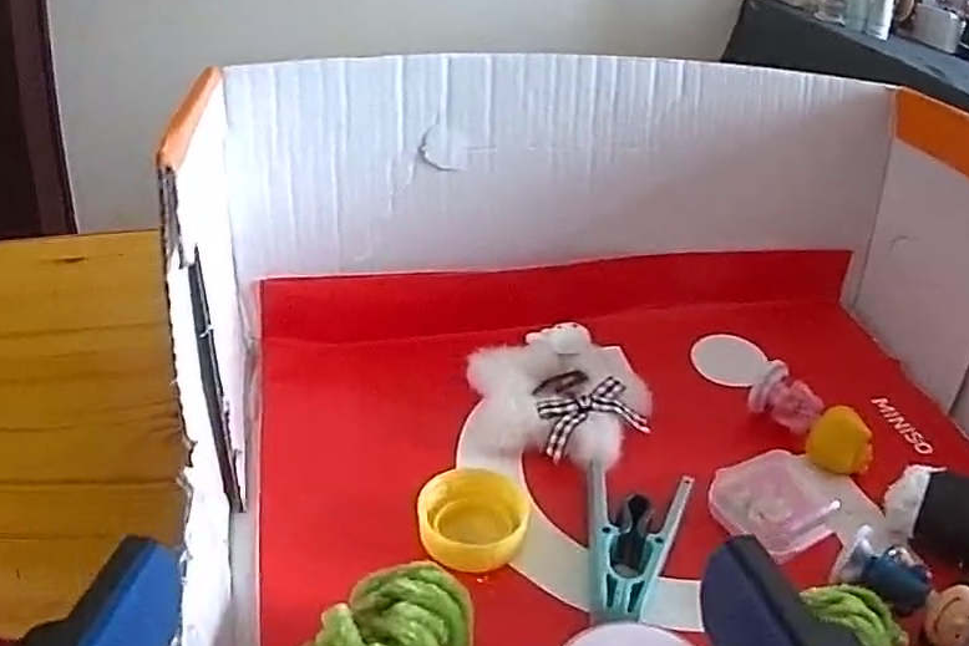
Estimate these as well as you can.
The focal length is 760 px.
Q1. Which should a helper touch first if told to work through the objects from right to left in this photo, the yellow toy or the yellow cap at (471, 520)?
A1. the yellow toy

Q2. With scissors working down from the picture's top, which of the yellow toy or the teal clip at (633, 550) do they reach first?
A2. the yellow toy

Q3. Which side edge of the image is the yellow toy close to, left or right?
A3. right

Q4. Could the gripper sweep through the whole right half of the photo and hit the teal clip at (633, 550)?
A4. yes

